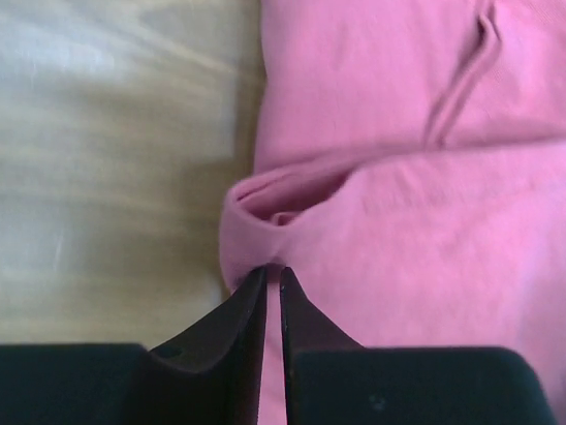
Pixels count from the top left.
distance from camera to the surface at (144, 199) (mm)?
From the lens, the surface at (144, 199) is about 150 millimetres away.
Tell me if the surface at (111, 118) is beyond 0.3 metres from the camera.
Nope
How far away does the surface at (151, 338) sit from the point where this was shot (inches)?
The surface at (151, 338) is at a depth of 6.4 inches.
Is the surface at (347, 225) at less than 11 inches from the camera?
Yep
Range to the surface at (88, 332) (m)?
Relative to the camera, the surface at (88, 332) sits at a depth of 0.155 metres.
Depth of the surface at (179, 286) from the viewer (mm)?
The distance from the camera to the surface at (179, 286) is 162 millimetres.
